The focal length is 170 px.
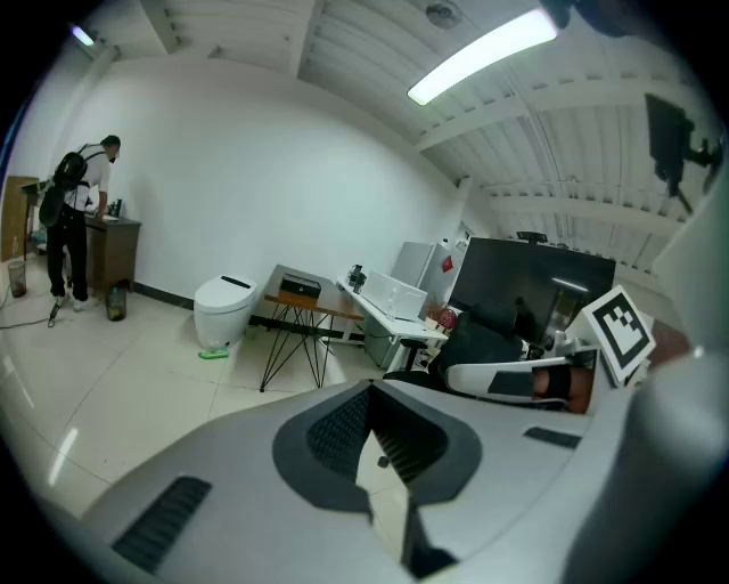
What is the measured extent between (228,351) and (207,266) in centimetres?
88.1

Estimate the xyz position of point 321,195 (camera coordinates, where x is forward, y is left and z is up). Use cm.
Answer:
(159.3, 46.4, 100.5)

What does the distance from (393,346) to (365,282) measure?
795mm

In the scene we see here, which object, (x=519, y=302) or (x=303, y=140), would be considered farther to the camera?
(x=303, y=140)

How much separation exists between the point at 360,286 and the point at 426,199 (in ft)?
5.173

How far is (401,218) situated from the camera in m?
2.030

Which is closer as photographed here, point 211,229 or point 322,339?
point 211,229

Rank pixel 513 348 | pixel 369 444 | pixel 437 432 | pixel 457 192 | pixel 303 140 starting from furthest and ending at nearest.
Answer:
pixel 457 192
pixel 303 140
pixel 369 444
pixel 513 348
pixel 437 432

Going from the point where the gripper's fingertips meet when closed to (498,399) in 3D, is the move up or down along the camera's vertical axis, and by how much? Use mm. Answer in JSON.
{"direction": "down", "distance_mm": 39}

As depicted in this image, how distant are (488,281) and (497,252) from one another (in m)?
0.265

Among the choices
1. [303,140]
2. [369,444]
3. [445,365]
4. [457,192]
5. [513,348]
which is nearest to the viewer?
[513,348]

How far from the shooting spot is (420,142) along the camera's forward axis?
5.694ft

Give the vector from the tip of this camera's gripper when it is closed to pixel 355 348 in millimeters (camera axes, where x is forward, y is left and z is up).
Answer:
(2005, 149, -638)

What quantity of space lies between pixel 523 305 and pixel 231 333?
2.266 meters

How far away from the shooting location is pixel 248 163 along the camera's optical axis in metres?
1.201

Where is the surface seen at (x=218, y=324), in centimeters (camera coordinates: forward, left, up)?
(101.1, 107.9, -22.3)

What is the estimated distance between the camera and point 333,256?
1853 millimetres

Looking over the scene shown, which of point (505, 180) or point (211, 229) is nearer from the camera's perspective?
point (211, 229)

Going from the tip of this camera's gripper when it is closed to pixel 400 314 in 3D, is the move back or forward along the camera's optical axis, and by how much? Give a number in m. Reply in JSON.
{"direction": "forward", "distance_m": 1.109}

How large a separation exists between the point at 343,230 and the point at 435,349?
2026mm

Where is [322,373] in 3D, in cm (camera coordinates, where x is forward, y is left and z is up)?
(145.9, 40.2, -72.6)

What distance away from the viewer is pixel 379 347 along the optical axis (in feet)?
6.318

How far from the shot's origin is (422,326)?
127.4 cm

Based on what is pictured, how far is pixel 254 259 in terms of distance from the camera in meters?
1.525

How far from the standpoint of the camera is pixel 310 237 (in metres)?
1.692

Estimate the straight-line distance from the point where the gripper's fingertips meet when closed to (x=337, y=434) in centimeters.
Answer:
5.0

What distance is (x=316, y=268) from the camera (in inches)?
71.66
